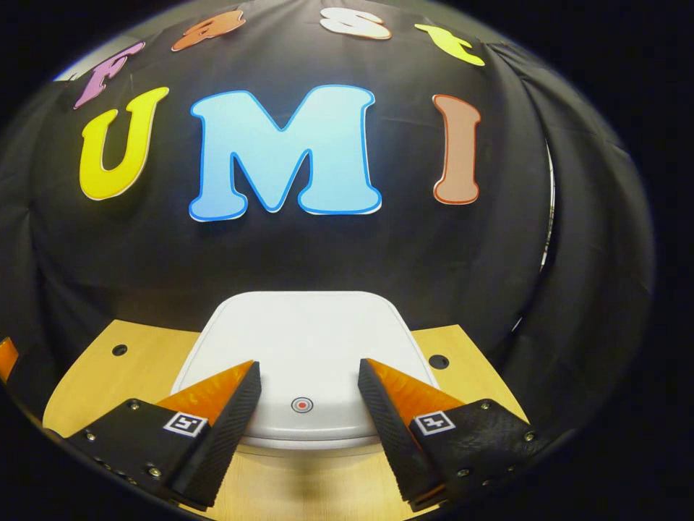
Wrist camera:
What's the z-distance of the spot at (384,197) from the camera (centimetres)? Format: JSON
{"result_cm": 39.1}
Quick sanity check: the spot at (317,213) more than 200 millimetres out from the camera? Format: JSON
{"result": true}
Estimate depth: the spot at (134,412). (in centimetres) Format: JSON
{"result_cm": 4.2}
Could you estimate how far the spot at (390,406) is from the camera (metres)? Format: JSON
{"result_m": 0.086}
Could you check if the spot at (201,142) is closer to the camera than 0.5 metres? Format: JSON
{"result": true}
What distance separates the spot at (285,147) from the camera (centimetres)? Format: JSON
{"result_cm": 31.9}
